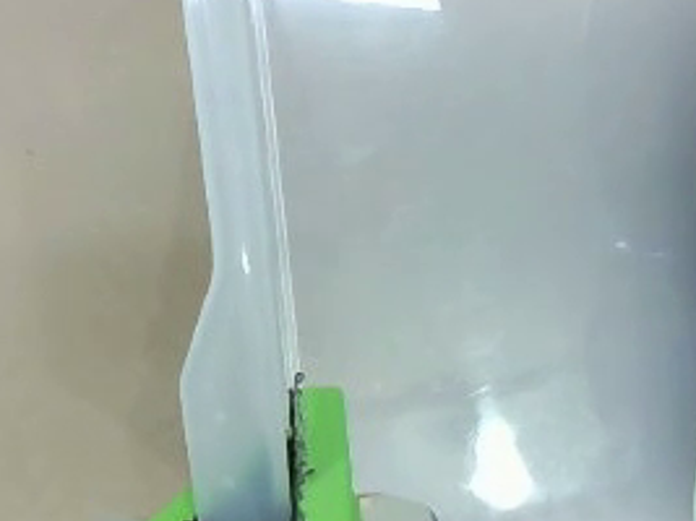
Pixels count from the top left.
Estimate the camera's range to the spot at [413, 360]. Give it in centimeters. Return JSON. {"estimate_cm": 20.8}
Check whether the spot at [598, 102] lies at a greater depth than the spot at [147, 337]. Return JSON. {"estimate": false}
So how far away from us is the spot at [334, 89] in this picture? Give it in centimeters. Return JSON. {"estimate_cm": 18.0}
